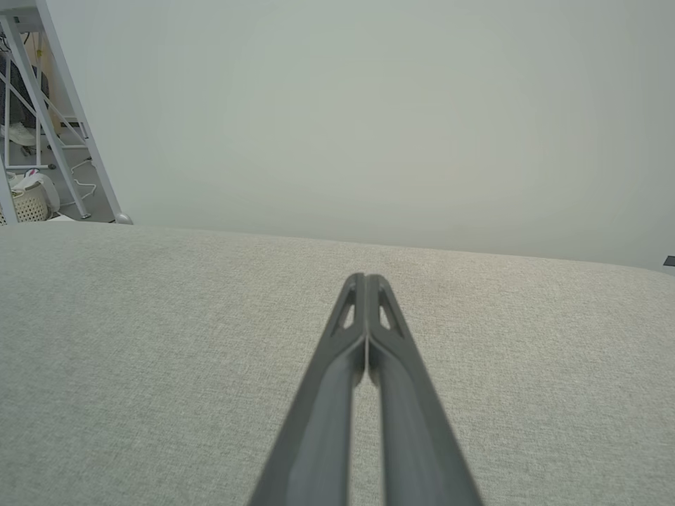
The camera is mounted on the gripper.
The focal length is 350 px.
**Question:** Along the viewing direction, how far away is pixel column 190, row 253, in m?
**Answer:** 0.42 meters.

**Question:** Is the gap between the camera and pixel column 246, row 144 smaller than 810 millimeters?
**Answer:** Yep.

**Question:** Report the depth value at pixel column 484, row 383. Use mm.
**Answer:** 249 millimeters.

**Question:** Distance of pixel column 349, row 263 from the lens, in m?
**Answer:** 0.40 meters.

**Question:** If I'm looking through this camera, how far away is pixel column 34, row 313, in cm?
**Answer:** 33 centimeters.

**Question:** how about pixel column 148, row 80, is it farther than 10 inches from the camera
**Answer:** Yep.

